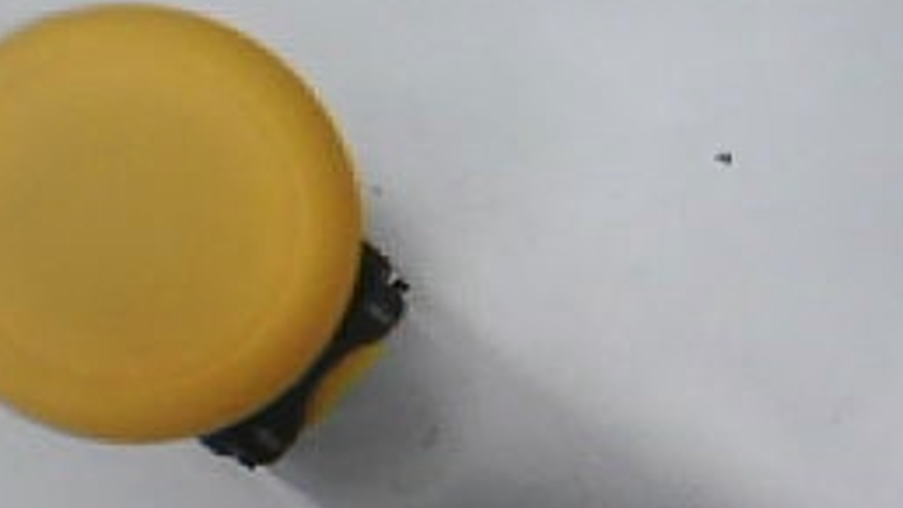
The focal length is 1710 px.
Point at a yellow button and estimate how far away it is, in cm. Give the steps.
Position in the image: (131, 187)
Edge pixels: (65, 429), (201, 20)
Apparent span = √((201 − 65)² + (429 − 20)²) = 431 px
True span ≈ 3.8 cm
Distance from the camera = focal length × true span ÷ apparent span = 1710 × 3.8 ÷ 431 = 15.1 cm
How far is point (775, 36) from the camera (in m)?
0.238
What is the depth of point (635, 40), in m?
0.235
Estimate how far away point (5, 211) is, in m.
0.149
